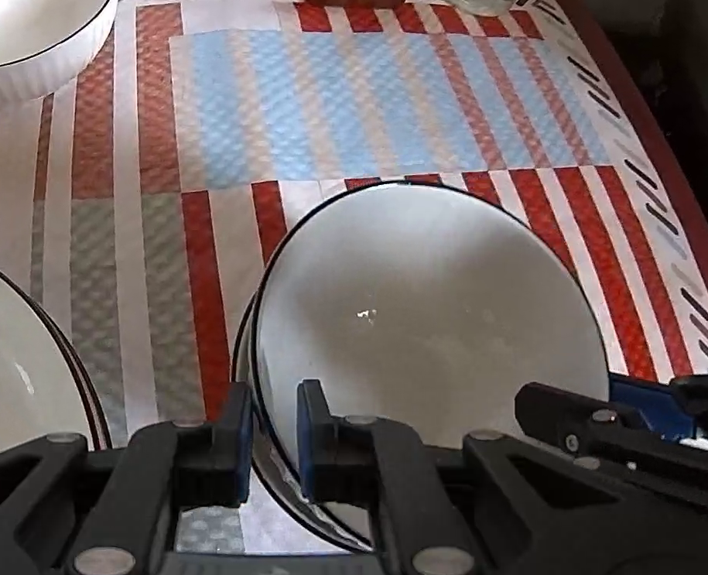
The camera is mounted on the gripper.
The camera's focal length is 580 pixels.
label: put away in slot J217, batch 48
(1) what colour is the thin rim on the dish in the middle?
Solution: black
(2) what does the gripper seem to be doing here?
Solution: picking up or stacking dishes
(3) What's the distance to the striped mat @ (342,109) from the camera position in millimetres?
Solution: 309
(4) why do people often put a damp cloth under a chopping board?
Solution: It keeps the board from sliding around while they cut.
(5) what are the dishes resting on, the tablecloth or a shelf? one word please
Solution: tablecloth
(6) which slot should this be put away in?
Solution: It should be put away in slot J217.
